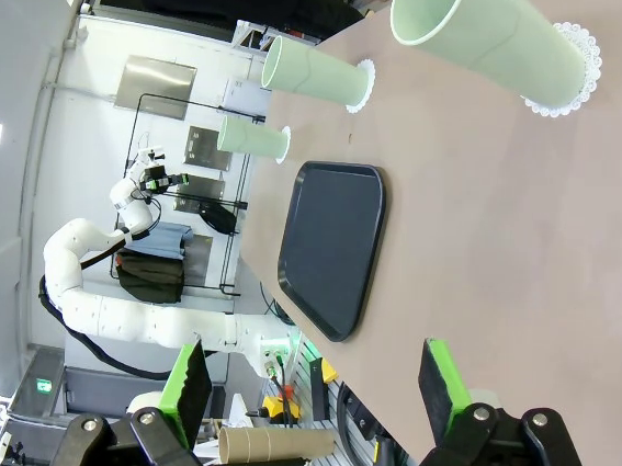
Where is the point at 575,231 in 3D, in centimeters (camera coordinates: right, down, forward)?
(21.0, -0.2, 26.6)

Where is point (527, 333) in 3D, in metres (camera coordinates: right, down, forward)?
(0.184, 0.085, 0.295)

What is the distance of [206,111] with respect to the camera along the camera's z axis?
4.117 meters

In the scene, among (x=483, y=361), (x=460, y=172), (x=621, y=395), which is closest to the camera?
(x=621, y=395)

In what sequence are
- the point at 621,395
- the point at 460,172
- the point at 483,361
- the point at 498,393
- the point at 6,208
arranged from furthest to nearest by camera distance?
the point at 6,208
the point at 460,172
the point at 483,361
the point at 498,393
the point at 621,395

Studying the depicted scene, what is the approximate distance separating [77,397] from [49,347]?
721 millimetres

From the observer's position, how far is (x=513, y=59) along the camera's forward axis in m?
0.237

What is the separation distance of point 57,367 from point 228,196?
2888 mm

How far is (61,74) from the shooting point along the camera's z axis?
3.449 metres

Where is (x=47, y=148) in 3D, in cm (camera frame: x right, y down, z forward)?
(-282.5, -92.3, 354.7)

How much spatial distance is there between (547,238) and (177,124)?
4245 mm

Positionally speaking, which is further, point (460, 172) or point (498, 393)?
point (460, 172)

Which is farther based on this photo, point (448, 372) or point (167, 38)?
point (167, 38)

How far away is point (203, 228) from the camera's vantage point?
14.302 feet

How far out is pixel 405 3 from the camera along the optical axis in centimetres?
26.2

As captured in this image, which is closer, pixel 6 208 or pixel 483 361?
pixel 483 361

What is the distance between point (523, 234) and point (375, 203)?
25.3cm

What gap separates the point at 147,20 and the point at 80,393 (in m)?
4.453

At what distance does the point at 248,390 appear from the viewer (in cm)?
395.3

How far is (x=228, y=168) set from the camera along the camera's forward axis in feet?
14.151

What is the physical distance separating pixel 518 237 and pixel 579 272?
0.237ft

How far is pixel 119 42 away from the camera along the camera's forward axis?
3629 mm

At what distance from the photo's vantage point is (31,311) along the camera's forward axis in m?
3.740
